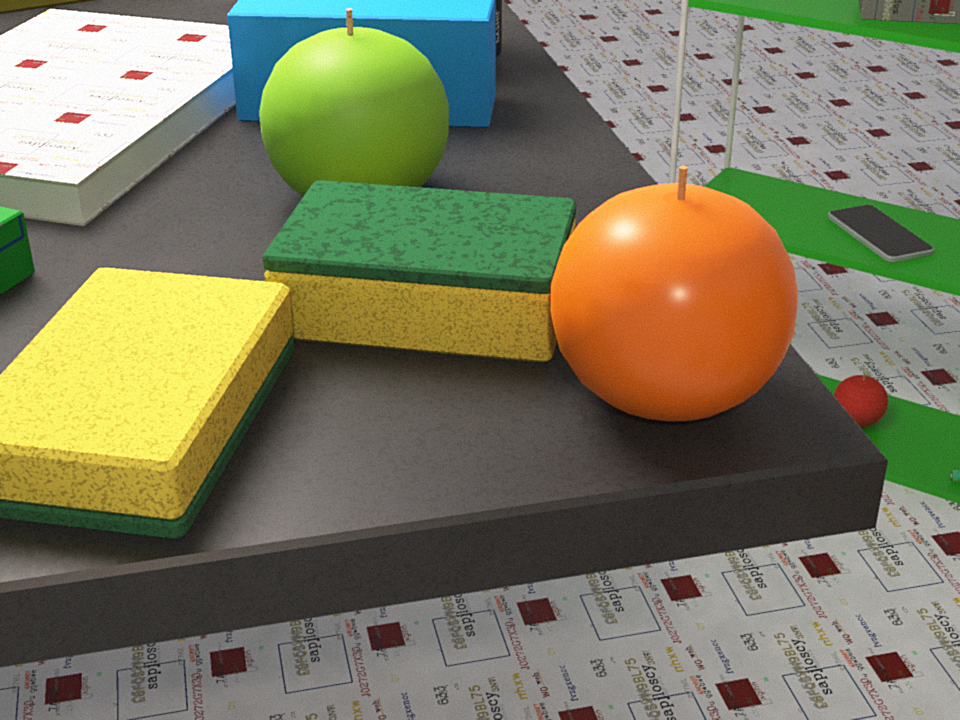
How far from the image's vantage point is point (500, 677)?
1.48m

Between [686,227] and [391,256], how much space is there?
10.9cm

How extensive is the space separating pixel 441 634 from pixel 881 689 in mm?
478

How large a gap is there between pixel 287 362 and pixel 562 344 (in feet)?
0.33

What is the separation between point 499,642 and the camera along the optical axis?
1.52m

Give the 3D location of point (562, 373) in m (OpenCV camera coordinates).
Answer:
(0.028, 0.005, 0.458)

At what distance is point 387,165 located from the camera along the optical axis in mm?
532

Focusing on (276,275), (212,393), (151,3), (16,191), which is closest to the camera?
(212,393)

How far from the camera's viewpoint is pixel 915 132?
9.132 feet

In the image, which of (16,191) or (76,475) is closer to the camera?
(76,475)

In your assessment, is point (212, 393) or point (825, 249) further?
point (825, 249)

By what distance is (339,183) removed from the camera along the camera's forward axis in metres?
0.51

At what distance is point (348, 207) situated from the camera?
493 mm

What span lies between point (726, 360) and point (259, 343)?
14.5 centimetres

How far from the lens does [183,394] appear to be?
15.76 inches

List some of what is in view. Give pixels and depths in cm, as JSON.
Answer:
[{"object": "book", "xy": [101, 106], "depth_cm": 61.9}]

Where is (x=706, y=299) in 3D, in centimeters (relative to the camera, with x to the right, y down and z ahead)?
(6.4, -1.7, 39.0)

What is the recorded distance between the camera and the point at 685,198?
410mm
